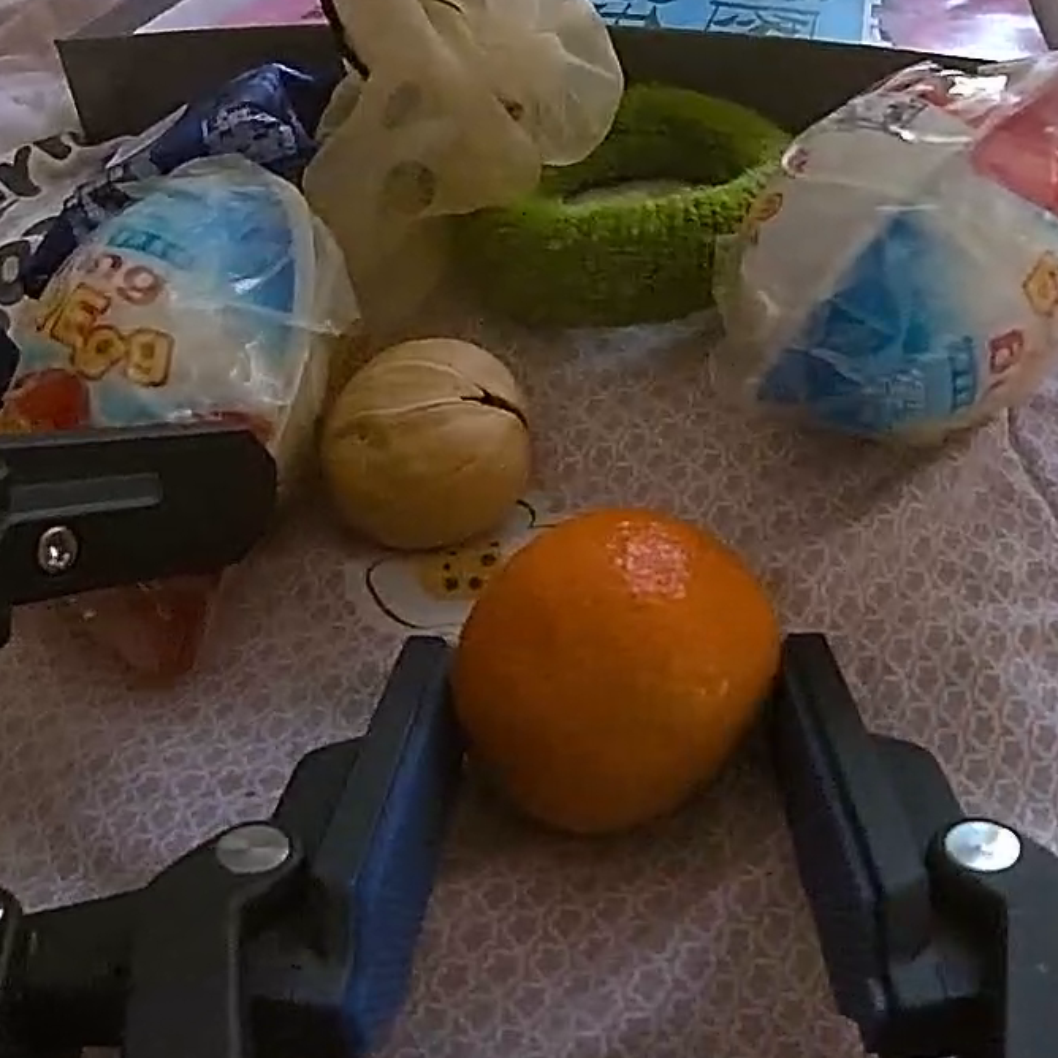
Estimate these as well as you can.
Operator: How far apart, point to point, are the pale round fruit @ 423,437 and the plastic bag @ 925,244? Reply in plain English.
Robot: I get 74 mm.
Operator: Estimate the orange @ 616,659's real width, not how big it looks in the image. Reply in plain English.
Robot: Best guess: 38 mm.
Operator: Width of the pale round fruit @ 423,437 please. Reply in plain English.
Robot: Just about 31 mm.
Operator: Which is closer to the camera if you compare the blue snack packet @ 265,116 and the pale round fruit @ 423,437? Reply in plain English.
Robot: It looks like the pale round fruit is nearer.
Operator: How far is the blue snack packet @ 265,116 away from the orange @ 616,659? Reply in plain English.
Robot: About 132 mm, straight-line.
Operator: depth of the orange @ 616,659
Reply in plain English.
Robot: Approximately 100 mm.
